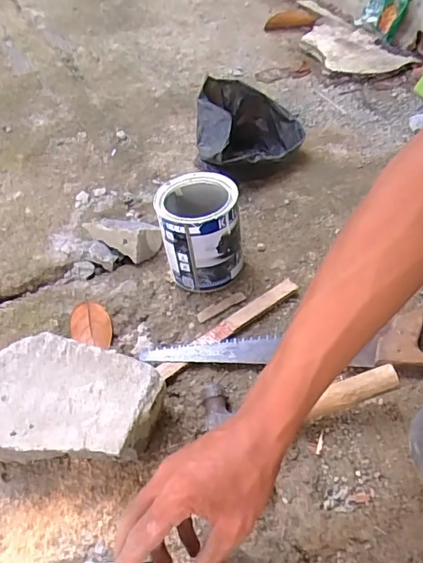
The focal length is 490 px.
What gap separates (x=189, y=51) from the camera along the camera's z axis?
3.957 ft

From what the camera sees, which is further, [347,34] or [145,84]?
[347,34]

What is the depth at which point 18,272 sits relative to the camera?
75.5 cm

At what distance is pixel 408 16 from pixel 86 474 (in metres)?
1.219

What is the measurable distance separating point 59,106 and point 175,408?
771 mm

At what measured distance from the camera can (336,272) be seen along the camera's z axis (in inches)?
13.42

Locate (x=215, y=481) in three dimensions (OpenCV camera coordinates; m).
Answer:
(0.003, 0.138, 0.335)

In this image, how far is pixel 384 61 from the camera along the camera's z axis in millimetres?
1110

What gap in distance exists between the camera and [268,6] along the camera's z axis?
55.34 inches

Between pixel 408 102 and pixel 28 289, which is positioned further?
pixel 408 102

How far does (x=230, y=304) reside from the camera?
2.199ft

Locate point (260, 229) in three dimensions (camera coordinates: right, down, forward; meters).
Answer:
(0.078, -0.084, 0.784)

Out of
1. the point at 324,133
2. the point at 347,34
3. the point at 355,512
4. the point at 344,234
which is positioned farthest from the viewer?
the point at 347,34

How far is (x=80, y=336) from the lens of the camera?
25.59 inches

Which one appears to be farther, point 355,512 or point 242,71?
point 242,71

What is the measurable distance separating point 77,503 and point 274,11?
135.8cm

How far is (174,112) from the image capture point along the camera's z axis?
3.375 ft

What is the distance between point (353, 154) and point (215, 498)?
734mm

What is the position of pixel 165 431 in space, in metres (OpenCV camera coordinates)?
(-0.053, 0.175, 0.564)

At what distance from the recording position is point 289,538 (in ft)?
1.575

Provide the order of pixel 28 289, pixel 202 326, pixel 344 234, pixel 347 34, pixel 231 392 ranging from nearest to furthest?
pixel 344 234 → pixel 231 392 → pixel 202 326 → pixel 28 289 → pixel 347 34

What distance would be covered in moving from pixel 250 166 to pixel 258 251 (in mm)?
171

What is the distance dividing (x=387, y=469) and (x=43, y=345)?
403 mm
